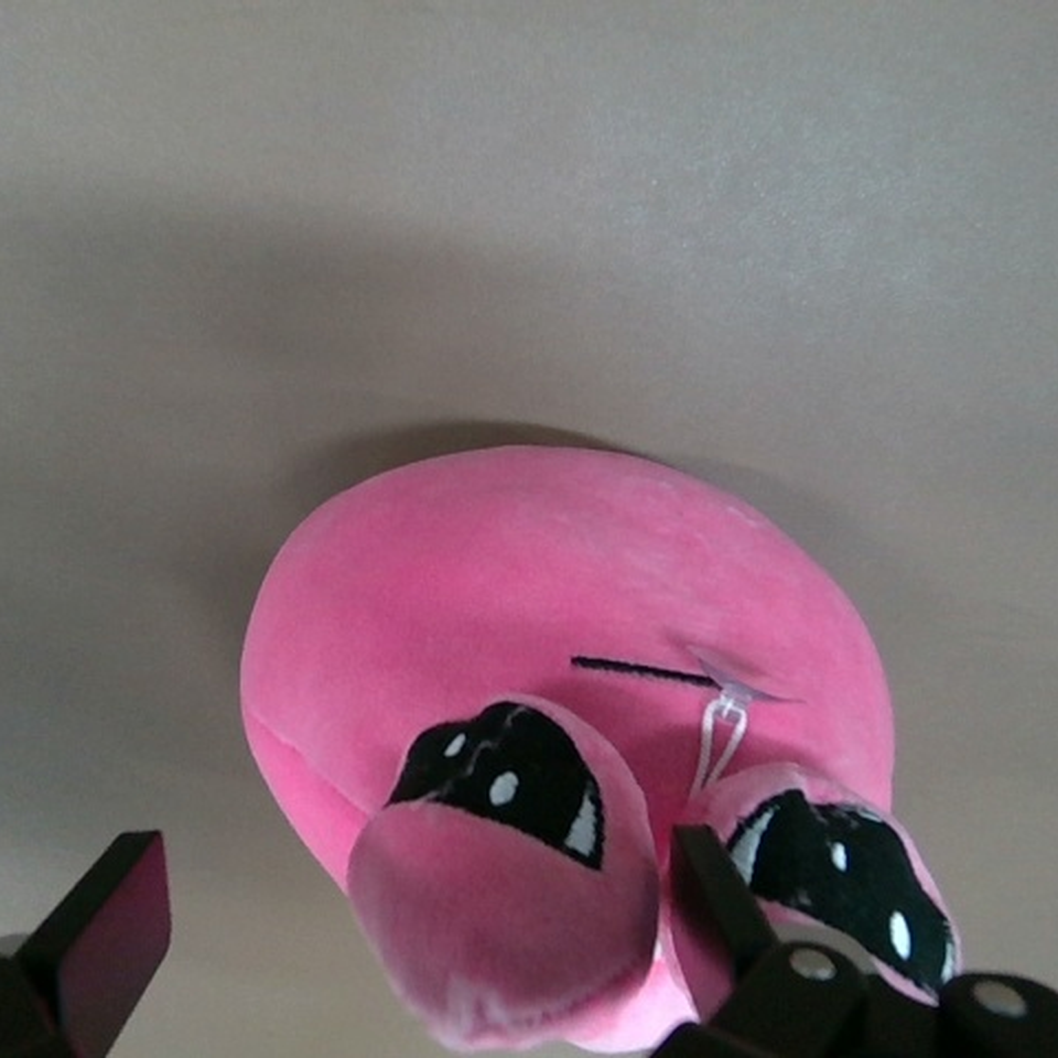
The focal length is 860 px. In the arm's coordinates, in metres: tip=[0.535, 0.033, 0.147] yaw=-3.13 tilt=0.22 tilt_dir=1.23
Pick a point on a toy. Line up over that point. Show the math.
Toy: pixel (527, 660)
Going straight down, the gripper lands at: (420, 843)
Gap right in the image ≈ 0.020 m
Gap up in the image ≈ 0.021 m
Image right, in the arm's axes = (cos(yaw), sin(yaw)) = (cos(-3.13), sin(-3.13)) = (-1.000, -0.012)
Image up, in the arm's axes = (-sin(yaw), cos(yaw)) = (0.012, -1.000)
Move = gap right · image right + gap up · image up = 0.020 · (-1.000, -0.012) + 0.021 · (0.012, -1.000) = (-0.020, -0.021) m
Goal = tip + move = (0.535, 0.033) + (-0.020, -0.021) = (0.515, 0.012) m
Length of the move = √((-0.020)² + (-0.021)²) = 0.029 m
Already lined up (within 0.02 m)? 0.029 ≥ 0.02, so no
